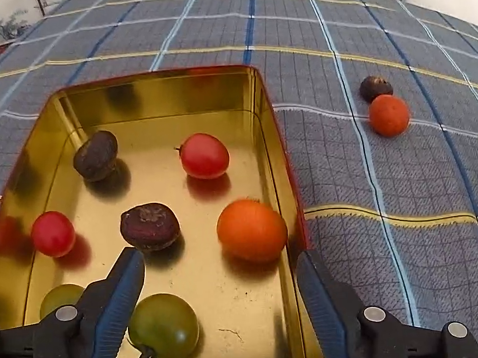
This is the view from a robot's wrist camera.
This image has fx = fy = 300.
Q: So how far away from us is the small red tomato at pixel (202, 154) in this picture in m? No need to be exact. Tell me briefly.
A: The camera is 0.20 metres from the small red tomato at pixel (202, 154).
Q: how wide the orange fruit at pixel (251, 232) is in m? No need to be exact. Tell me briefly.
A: That'd be about 0.04 metres.
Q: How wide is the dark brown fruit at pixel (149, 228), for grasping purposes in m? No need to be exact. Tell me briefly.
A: 0.03 metres or so.
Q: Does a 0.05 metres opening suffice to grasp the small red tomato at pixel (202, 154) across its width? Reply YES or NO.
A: YES
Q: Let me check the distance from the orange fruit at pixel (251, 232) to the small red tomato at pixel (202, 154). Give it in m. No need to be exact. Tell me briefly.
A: 0.07 metres
